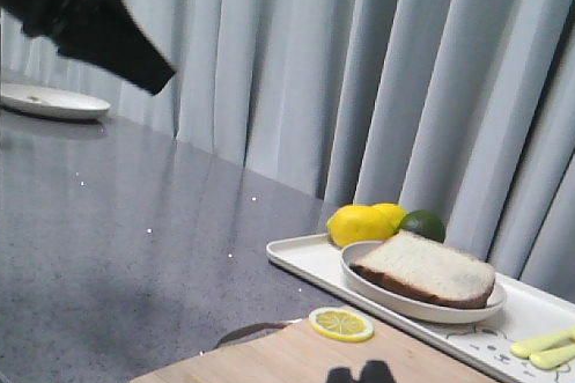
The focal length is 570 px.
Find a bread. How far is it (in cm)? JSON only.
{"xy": [411, 265], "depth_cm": 61.6}
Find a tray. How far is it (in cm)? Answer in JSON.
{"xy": [532, 311], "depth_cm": 68.9}
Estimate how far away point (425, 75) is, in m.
0.921
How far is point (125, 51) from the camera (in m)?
0.392
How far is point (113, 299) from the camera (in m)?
0.505
